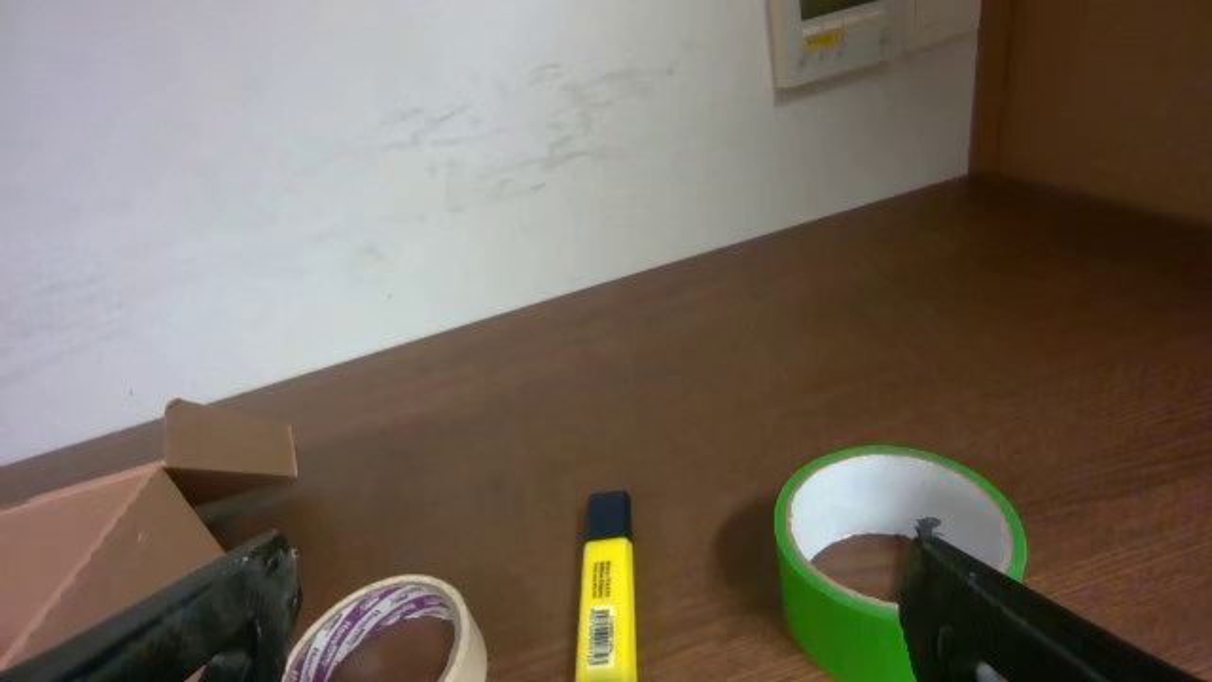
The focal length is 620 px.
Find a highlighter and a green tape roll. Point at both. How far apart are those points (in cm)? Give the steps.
Highlighter: at (608, 571), depth: about 29.2 cm
Green tape roll: at (868, 489), depth: about 27.9 cm
Gap in the image plane: about 12.5 cm
Depth gap = 29.2 - 27.9 = 1.3 cm
Distance = sqrt(gap in the image plane^2 + depth gap^2) = sqrt(12.5^2 + 1.3^2) = 12.6 cm
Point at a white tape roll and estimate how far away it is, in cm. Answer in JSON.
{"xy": [406, 597], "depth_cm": 30.6}
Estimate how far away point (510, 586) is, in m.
0.32
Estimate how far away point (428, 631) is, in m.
0.31
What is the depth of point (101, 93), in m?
0.48
